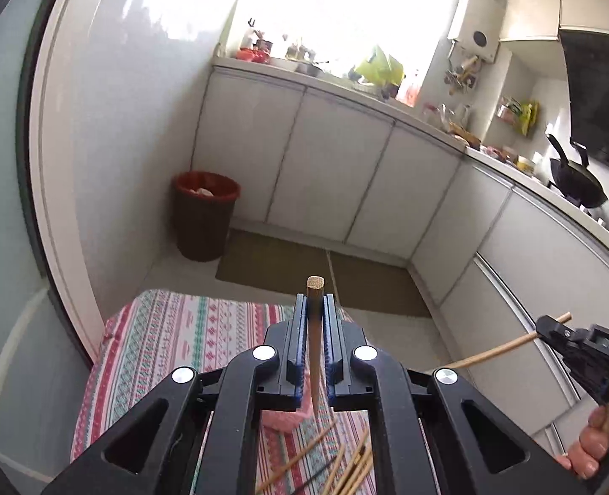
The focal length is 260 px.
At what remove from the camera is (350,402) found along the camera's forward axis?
66 millimetres

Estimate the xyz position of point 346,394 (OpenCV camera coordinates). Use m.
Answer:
(0.011, 0.042, 0.065)

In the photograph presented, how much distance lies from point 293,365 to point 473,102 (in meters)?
1.935

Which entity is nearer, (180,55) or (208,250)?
(180,55)

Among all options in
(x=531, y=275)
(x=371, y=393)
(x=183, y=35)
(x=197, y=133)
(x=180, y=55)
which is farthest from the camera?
(x=197, y=133)

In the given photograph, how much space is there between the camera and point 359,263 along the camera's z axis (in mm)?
1348

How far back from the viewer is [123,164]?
1.662 ft

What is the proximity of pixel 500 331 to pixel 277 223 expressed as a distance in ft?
3.473

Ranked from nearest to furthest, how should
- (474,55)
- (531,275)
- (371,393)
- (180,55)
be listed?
1. (371,393)
2. (180,55)
3. (531,275)
4. (474,55)

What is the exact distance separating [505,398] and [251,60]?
5.222 feet

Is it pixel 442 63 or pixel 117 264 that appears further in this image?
pixel 442 63

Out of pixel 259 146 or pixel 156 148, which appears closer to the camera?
pixel 156 148

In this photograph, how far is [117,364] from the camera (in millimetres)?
329

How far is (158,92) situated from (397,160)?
97.5cm

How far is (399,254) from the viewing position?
1361mm

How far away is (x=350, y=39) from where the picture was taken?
123.5 centimetres

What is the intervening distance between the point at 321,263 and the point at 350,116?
685 millimetres

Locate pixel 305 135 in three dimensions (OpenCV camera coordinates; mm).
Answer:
(1, -457, 1000)

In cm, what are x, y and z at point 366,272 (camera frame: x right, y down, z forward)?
(31.7, 12.7, 130.1)

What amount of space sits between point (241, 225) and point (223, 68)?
729mm

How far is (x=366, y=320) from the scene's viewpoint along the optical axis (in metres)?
1.009

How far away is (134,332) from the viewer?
1.302 feet

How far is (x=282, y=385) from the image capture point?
0.226ft
